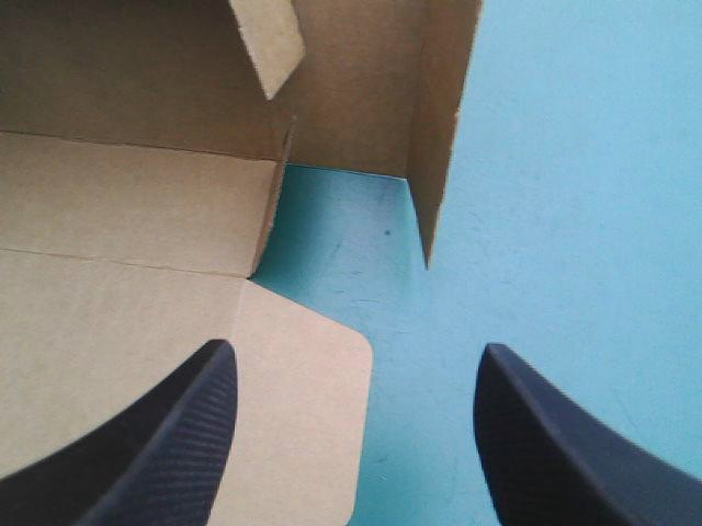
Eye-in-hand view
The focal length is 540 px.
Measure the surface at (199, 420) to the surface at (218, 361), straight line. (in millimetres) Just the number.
14

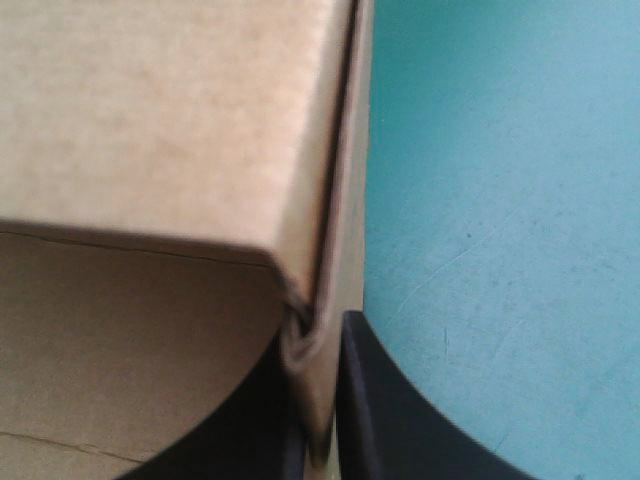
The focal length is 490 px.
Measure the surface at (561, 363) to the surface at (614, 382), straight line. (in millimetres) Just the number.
23

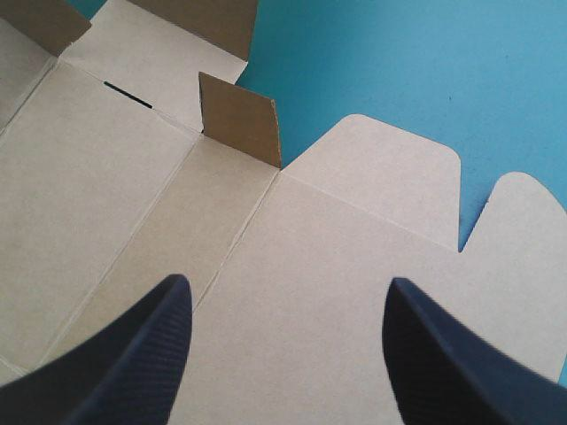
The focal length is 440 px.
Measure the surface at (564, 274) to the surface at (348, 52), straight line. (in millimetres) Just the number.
324

